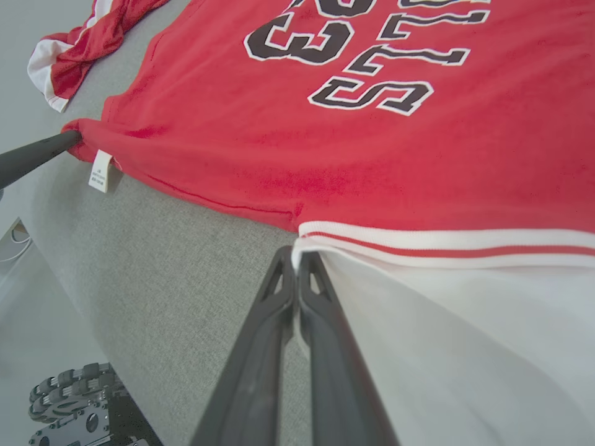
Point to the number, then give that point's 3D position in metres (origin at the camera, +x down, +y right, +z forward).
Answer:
[307,38], at (-0.130, 0.007, 0.210)

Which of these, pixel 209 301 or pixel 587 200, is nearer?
pixel 587 200

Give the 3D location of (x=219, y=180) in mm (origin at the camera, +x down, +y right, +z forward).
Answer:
(-26, -49, 190)

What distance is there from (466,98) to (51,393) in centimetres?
58.6

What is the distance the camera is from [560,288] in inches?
3.97

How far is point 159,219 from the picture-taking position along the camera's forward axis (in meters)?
0.215

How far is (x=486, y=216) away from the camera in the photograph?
4.62 inches

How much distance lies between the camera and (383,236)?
12.9 cm

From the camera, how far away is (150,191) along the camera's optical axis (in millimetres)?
227

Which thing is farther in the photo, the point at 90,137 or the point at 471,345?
the point at 90,137

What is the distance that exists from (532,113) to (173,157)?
0.201 meters

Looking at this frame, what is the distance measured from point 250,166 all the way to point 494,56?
0.457ft

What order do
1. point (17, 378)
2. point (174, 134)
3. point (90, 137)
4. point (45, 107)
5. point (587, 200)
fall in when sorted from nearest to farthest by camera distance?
point (587, 200) → point (174, 134) → point (90, 137) → point (45, 107) → point (17, 378)

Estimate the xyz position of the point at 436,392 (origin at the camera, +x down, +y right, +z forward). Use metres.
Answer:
(0.064, 0.052, 0.112)

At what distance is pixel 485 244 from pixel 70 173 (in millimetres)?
356

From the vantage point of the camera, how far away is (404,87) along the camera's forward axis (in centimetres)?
16.1

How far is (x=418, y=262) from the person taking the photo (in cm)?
12.1

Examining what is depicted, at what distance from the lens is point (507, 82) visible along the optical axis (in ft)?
0.445
